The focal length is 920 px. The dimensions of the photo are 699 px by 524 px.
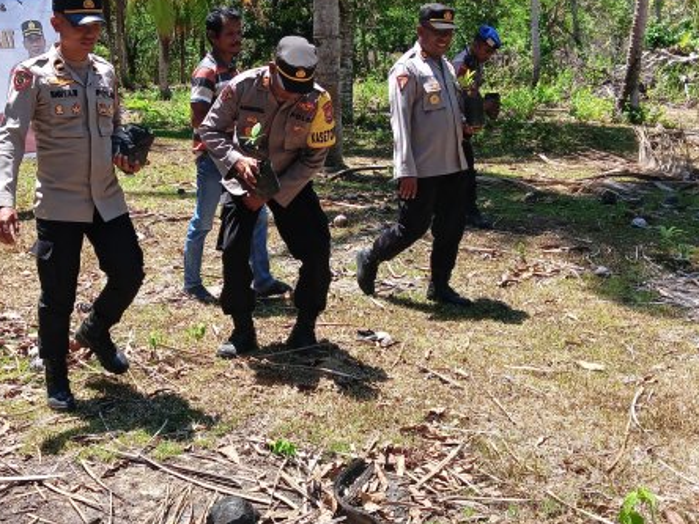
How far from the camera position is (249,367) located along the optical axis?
17.3ft

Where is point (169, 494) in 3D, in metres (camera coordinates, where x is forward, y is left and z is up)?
(3.90, 0.77, -1.00)

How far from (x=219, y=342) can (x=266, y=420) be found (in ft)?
3.87

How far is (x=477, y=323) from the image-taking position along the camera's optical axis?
623 centimetres

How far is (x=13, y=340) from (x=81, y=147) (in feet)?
5.88

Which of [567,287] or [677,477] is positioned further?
[567,287]

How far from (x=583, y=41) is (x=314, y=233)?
3569cm

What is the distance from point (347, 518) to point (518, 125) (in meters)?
12.8

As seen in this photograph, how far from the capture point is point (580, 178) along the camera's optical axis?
11825mm

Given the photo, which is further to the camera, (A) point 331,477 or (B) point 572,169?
(B) point 572,169

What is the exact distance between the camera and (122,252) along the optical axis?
4564mm

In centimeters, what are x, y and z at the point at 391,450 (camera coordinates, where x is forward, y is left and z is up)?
(433, -19, -88)

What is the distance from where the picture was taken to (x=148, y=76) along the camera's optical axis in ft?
138

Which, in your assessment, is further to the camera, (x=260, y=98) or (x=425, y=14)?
(x=425, y=14)

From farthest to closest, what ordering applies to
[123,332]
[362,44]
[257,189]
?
[362,44] > [123,332] > [257,189]

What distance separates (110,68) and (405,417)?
2.31 meters

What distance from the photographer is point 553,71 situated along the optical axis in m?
26.3

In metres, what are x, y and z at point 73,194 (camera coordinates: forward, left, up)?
(4.40, 1.35, 0.33)

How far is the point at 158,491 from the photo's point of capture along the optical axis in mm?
3942

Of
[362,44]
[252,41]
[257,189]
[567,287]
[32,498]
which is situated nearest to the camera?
[32,498]

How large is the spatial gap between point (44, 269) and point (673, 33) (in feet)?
77.1

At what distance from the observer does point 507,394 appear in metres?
5.03

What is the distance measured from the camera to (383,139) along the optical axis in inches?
626
